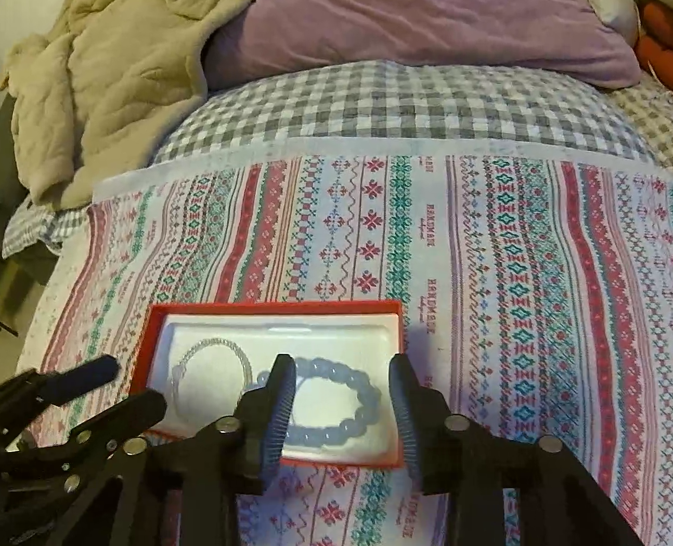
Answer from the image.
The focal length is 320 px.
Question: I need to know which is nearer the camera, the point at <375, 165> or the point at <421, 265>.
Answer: The point at <421, 265>

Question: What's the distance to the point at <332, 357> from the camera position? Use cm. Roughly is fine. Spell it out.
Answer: Twenty-one centimetres

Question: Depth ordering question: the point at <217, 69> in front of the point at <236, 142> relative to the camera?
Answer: No

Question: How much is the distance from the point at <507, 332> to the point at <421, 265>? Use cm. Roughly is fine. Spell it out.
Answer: Nine centimetres

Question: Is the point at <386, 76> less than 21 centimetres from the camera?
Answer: No

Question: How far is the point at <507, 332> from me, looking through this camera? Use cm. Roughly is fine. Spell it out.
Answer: Twenty-two centimetres

